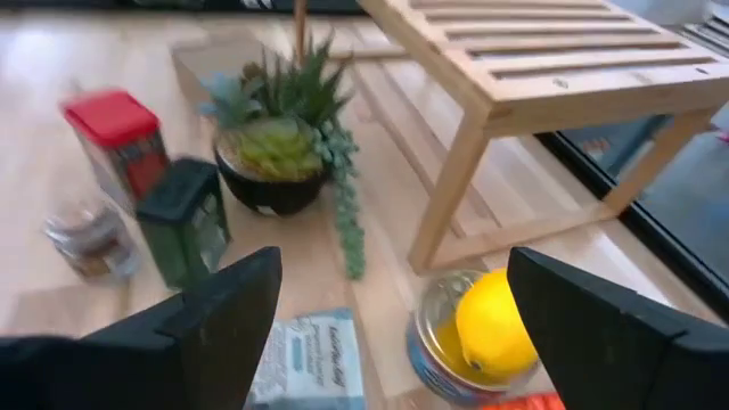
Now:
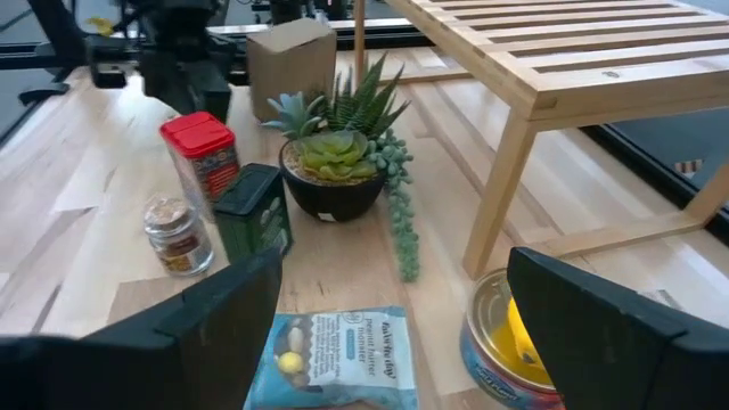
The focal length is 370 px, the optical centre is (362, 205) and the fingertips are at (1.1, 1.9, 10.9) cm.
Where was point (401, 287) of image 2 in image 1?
[346, 285]
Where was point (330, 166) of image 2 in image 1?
[273, 162]
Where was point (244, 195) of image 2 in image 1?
[175, 196]
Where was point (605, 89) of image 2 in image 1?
[555, 100]
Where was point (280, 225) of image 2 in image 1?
[216, 224]
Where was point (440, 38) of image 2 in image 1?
[392, 27]
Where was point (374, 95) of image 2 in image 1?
[319, 80]
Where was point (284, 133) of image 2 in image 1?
[217, 118]
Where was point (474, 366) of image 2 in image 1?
[421, 367]
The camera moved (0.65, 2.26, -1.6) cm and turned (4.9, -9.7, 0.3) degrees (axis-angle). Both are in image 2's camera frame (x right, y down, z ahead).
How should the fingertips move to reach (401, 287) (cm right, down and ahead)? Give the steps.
Match in image 1: (346, 285)
Lens distortion: small
Without the rotation = (346, 285) rotated by (-4.9, 9.7, -0.3) degrees = (410, 320)
Disparity in y = 320 - 287 = 33 px
Pixels from centre = 320 - 205 = 115 px
Depth = (focal length * move down - pixels from centre * move ahead) / disparity = (370 * 2.26 - 115 * (-1.6)) / 33 = (836.2 - (-184)) / 33 = 1020.2 / 33 = 30.9 cm
Right of the camera = (x - centre x) * depth / focal length = (401 - 362) * 30.9 / 370 = 3.3 cm
Down from the camera = (y - centre y) * depth / focal length = (287 - 205) * 30.9 / 370 = 6.8 cm
From the fingertips = (right, down, depth) - fingertips = (3.3, 6.8, 30.9) - (1.1, 1.9, 10.9) = (2.2, 4.9, 20.0) cm
Between the fingers? no
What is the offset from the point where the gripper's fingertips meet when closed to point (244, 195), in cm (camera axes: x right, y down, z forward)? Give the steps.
Match in image 1: (175, 196)
Lens distortion: small
Without the rotation = (175, 196) rotated by (-4.9, 9.7, -0.3) degrees = (248, 228)
Disparity in y = 228 - 195 = 33 px
Pixels from centre = 228 - 205 = 23 px
Depth = (focal length * move down - pixels from centre * move ahead) / disparity = (370 * 2.26 - 23 * (-1.6)) / 33 = (836.2 - (-36.8)) / 33 = 873 / 33 = 26.5 cm
Right of the camera = (x - centre x) * depth / focal length = (244 - 362) * 26.5 / 370 = -8.5 cm
Down from the camera = (y - centre y) * depth / focal length = (195 - 205) * 26.5 / 370 = -0.7 cm
From the fingertips = (right, down, depth) - fingertips = (-8.5, -0.7, 26.5) - (1.1, 1.9, 10.9) = (-9.6, -2.6, 15.6) cm
Between the fingers? no
